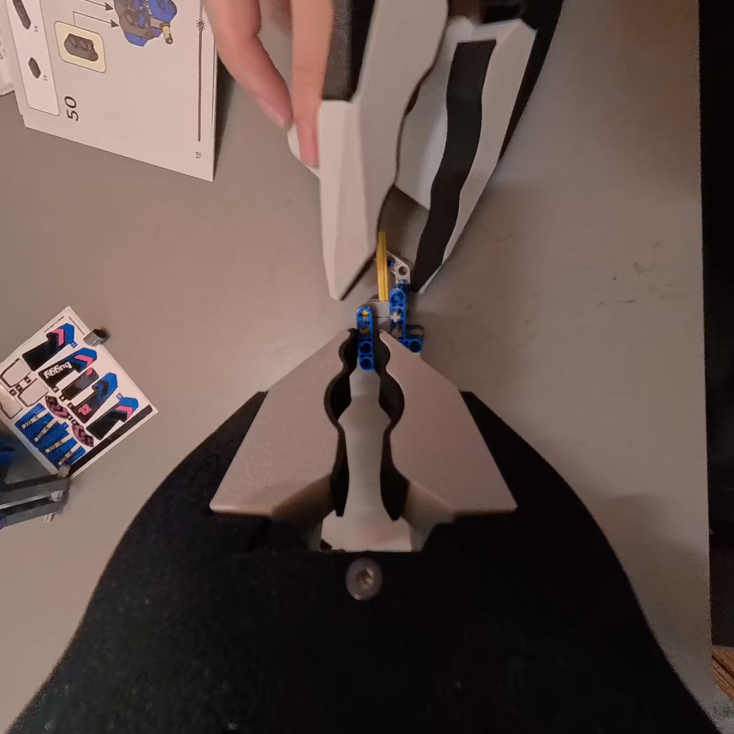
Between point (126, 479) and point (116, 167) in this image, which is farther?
point (126, 479)

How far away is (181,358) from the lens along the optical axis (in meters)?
0.184

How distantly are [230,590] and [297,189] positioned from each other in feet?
0.587

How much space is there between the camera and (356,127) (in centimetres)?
8.7

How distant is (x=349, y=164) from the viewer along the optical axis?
0.094 metres

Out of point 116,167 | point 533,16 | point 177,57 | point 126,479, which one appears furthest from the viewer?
point 126,479

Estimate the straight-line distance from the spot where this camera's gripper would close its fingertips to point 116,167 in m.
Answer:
0.167

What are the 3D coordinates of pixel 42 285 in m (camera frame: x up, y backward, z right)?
(0.047, -0.179, -0.189)

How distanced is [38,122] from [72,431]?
17.3 centimetres

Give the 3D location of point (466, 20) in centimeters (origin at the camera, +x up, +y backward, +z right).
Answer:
(12.5, -11.1, 3.6)

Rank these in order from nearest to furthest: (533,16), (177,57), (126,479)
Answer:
(533,16), (177,57), (126,479)

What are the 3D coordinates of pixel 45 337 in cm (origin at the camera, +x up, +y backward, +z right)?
(1.8, -18.4, -19.2)

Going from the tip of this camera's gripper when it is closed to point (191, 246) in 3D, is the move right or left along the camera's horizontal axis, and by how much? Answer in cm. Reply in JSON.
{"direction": "left", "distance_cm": 9.9}

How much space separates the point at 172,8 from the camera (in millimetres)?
140

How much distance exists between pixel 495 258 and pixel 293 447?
15.2cm

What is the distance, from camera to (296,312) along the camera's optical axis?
17.9 centimetres

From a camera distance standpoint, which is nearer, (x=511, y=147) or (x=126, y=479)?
(x=511, y=147)

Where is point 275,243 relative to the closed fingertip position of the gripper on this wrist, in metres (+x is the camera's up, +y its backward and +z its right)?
(0.055, -0.020, -0.052)

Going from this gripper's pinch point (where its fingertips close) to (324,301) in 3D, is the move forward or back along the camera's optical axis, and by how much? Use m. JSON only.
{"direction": "forward", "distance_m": 0.025}

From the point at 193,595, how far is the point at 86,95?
23.6 centimetres

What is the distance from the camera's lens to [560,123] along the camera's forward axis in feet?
0.522

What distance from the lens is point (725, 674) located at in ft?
1.784

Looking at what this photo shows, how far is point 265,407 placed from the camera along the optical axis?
9.1 cm

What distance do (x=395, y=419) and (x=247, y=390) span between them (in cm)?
11.9

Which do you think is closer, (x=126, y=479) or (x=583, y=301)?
(x=583, y=301)

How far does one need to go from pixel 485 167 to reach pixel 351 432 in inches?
5.94

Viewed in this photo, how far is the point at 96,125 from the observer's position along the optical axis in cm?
16.3
